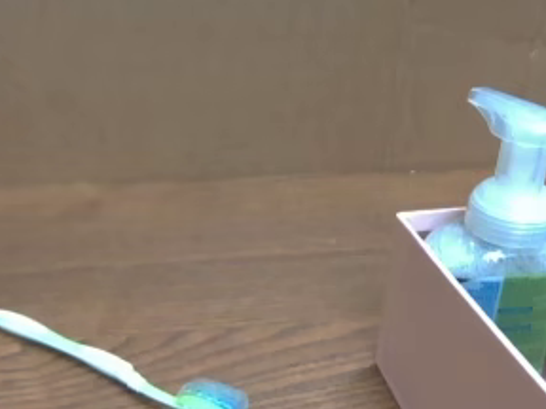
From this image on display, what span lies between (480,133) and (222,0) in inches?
11.86

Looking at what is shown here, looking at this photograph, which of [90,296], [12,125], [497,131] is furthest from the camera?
[12,125]

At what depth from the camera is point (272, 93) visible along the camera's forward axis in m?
0.597

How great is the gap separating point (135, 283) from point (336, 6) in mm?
310

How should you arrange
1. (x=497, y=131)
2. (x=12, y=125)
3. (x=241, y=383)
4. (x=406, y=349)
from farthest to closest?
(x=12, y=125)
(x=241, y=383)
(x=406, y=349)
(x=497, y=131)

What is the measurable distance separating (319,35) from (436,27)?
0.115 metres

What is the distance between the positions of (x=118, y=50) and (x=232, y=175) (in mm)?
161

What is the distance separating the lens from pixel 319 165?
639 mm

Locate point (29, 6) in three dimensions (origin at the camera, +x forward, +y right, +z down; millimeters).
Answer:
(527, -205, -166)

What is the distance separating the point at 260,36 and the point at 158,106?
11.5 centimetres

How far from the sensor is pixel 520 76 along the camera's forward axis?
2.073ft

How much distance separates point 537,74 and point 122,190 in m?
0.433

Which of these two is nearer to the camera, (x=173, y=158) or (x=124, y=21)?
(x=124, y=21)

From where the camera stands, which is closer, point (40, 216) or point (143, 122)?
point (40, 216)

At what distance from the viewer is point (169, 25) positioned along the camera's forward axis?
553 millimetres

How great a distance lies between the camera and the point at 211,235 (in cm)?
51.8

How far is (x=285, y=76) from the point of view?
1.942ft

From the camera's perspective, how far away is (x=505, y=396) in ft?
0.779

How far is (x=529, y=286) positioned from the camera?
0.299m

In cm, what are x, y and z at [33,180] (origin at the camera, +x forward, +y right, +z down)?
(59.7, -23.1, -2.2)

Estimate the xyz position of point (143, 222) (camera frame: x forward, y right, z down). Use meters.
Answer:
(0.536, -0.113, 0.016)

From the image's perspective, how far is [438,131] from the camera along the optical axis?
645 mm

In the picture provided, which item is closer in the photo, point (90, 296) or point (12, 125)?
point (90, 296)
